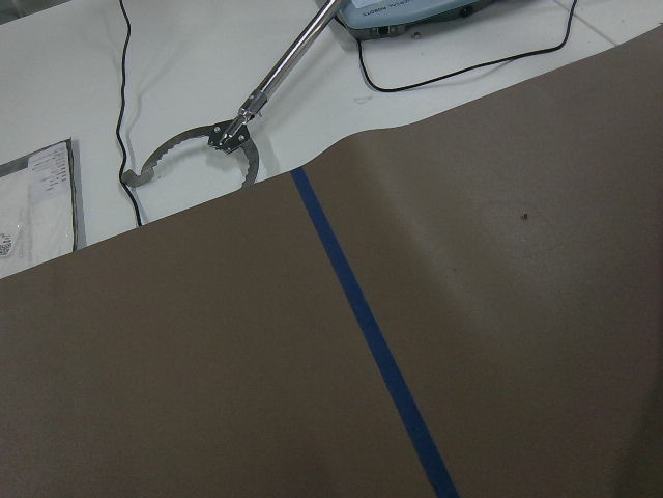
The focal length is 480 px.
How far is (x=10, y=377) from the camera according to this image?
0.304 m

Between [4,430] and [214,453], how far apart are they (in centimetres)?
13.5

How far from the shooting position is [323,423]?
0.257 meters

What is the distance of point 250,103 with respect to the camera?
21.23 inches

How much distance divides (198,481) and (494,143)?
29.1cm

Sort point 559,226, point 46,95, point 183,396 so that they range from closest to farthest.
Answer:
point 183,396 → point 559,226 → point 46,95

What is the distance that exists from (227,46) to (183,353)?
20.25 inches

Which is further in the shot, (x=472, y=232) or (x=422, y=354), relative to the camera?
(x=472, y=232)

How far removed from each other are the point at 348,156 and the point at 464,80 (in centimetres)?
27.4

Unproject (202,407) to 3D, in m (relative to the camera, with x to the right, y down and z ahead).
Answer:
(-0.073, 0.088, 0.273)

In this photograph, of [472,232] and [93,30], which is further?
[93,30]

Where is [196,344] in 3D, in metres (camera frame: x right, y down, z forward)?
(-0.083, 0.057, 0.296)

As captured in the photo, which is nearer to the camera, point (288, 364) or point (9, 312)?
point (288, 364)

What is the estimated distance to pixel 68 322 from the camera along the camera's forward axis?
1.053 feet

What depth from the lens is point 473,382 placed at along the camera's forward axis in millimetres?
257

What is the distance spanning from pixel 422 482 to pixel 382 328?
8.4cm

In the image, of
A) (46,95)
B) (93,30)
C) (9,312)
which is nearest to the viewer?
(9,312)

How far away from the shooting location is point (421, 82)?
0.566 m

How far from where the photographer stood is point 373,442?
9.74 inches

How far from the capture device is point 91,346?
308 millimetres

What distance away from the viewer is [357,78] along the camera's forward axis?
58.5 cm

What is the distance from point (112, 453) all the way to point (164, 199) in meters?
0.307

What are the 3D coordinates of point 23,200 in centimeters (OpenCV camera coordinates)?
(-35.3, -5.8, 54.9)
